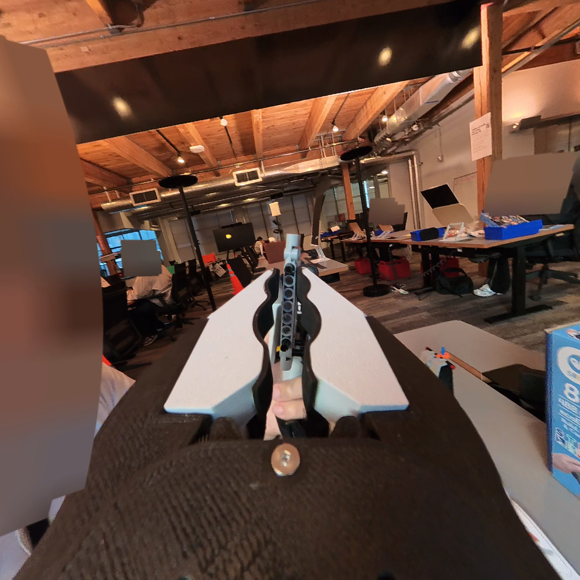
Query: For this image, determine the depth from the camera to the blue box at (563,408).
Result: 302 millimeters
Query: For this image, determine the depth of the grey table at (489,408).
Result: 469 millimeters
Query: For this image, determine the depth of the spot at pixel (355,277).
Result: 4771 millimeters
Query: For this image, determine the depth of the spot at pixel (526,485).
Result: 338 millimeters
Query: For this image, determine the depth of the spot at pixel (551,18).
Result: 3488 millimeters
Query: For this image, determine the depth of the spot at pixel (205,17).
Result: 2273 millimeters
